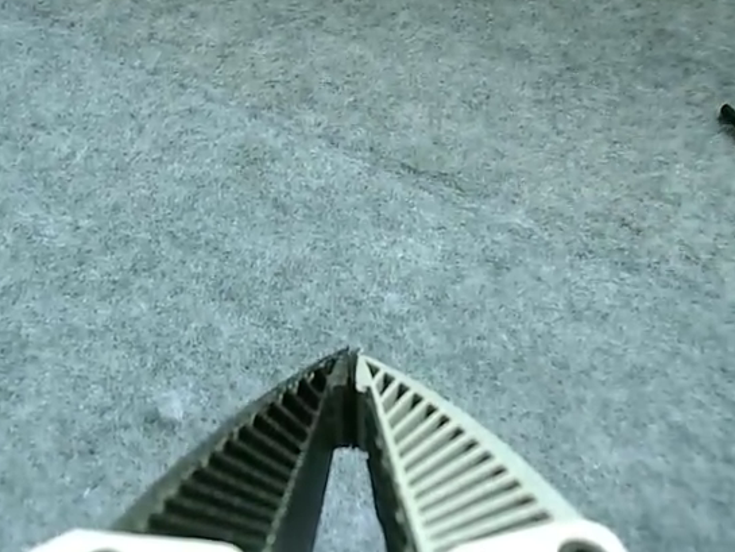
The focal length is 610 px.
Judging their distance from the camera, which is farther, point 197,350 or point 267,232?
point 267,232

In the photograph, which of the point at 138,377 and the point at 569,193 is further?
the point at 569,193

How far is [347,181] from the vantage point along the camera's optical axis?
232mm

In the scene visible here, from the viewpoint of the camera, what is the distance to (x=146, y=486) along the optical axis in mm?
182

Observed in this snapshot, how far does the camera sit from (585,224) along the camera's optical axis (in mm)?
213

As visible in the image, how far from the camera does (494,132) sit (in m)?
0.238

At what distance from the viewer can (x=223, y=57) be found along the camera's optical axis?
27.4 cm

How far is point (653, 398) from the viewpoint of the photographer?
18.0 centimetres

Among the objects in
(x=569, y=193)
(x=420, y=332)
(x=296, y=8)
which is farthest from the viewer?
(x=296, y=8)

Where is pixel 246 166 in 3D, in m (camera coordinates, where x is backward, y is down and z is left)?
(-0.240, -0.043, 0.047)

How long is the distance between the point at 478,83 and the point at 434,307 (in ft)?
0.351

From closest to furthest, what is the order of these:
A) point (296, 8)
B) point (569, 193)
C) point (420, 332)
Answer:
1. point (420, 332)
2. point (569, 193)
3. point (296, 8)

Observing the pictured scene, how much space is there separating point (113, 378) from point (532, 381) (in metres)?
0.133

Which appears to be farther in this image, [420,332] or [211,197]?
[211,197]

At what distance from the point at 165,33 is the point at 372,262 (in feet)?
0.529

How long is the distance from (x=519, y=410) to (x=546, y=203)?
0.079 metres

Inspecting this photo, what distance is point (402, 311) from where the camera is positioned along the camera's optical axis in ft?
0.663

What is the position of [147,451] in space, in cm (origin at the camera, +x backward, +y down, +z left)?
(-18.7, 5.3, 6.6)

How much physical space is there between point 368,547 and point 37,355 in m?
0.126

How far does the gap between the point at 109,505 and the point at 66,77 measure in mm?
191

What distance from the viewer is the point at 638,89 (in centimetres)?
24.4

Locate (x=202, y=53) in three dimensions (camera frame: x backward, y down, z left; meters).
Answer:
(-0.276, -0.100, 0.074)

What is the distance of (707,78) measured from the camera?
244 mm
